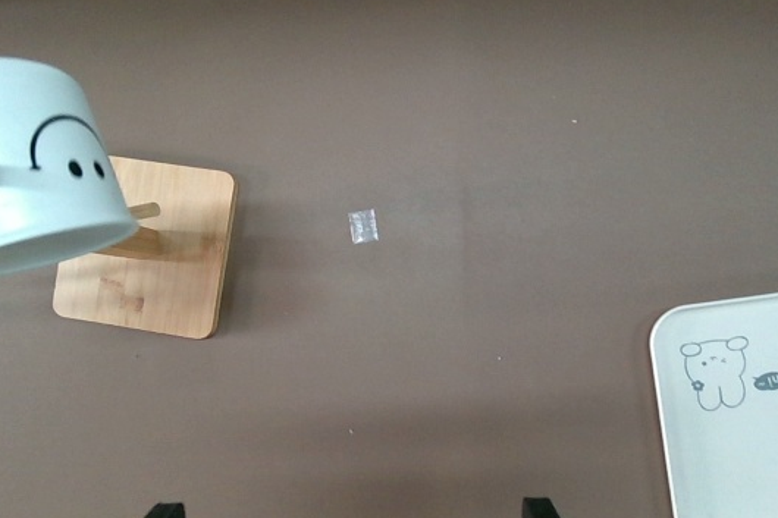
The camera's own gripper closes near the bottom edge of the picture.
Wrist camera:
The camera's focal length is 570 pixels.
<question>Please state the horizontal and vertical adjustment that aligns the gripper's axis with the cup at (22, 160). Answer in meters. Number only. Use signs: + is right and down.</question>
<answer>(-0.161, -0.117)</answer>
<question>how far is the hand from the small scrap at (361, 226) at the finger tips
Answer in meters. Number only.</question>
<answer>0.390</answer>
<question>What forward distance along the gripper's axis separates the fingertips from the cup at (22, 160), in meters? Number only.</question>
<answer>0.107</answer>
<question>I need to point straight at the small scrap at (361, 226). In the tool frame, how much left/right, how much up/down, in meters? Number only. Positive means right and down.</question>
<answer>(-0.020, -0.096)</answer>
